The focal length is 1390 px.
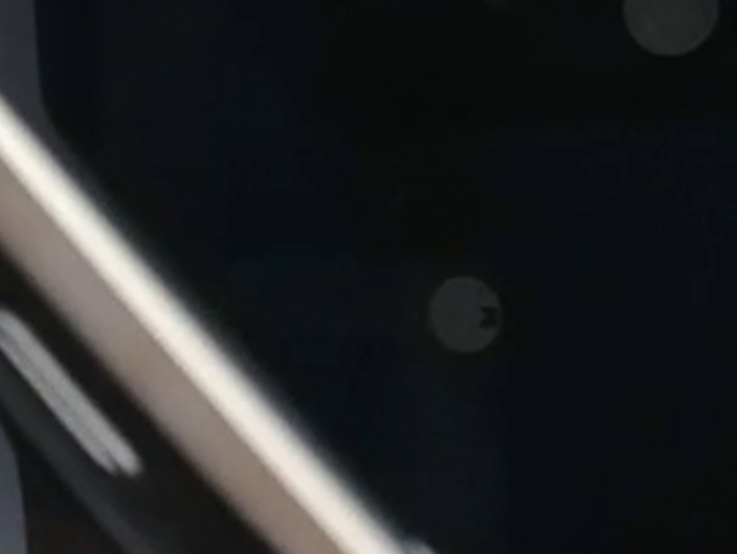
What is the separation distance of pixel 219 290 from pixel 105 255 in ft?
0.033

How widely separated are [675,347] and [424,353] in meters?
0.016

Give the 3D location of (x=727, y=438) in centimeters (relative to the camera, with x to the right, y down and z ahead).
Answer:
(2.1, 0.9, 7.9)

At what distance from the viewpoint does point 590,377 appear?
0.083m

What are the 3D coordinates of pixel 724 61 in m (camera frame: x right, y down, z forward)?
(0.020, -0.012, 0.077)

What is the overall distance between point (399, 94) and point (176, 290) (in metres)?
0.022

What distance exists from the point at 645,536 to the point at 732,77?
0.028 metres

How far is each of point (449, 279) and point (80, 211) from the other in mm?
30

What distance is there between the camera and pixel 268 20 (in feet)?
0.299

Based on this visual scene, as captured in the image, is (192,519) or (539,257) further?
(192,519)

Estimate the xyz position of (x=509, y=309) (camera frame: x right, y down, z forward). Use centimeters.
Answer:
(0.9, 0.2, 8.5)

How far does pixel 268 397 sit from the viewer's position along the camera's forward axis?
0.308 feet

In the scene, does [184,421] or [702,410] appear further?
[184,421]

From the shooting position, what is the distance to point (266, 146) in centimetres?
9.2

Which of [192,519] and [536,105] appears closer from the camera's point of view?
[536,105]

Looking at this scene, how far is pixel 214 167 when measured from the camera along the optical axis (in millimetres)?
94

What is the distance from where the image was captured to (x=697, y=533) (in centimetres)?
8.1

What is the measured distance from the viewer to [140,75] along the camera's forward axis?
0.097 meters

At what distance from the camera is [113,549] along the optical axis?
4.07 inches

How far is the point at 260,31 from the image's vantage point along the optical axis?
0.091 metres
